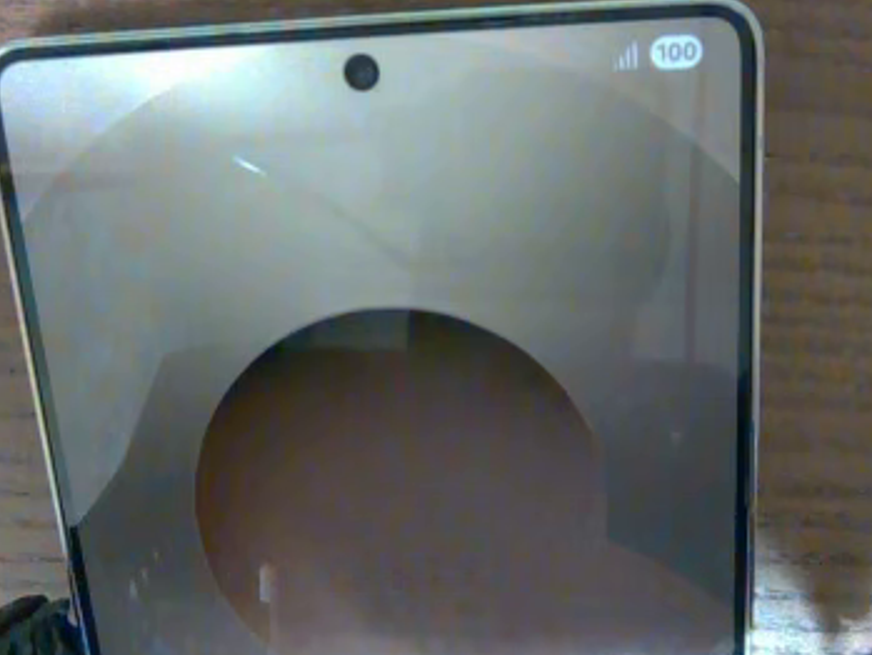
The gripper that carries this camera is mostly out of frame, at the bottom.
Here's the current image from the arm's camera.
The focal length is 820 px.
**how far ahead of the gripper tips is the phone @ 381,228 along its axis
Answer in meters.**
0.010 meters

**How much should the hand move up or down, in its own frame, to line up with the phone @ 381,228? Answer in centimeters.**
up: 4.8 centimeters

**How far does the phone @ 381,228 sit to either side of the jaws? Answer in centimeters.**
left: 1.1 centimeters

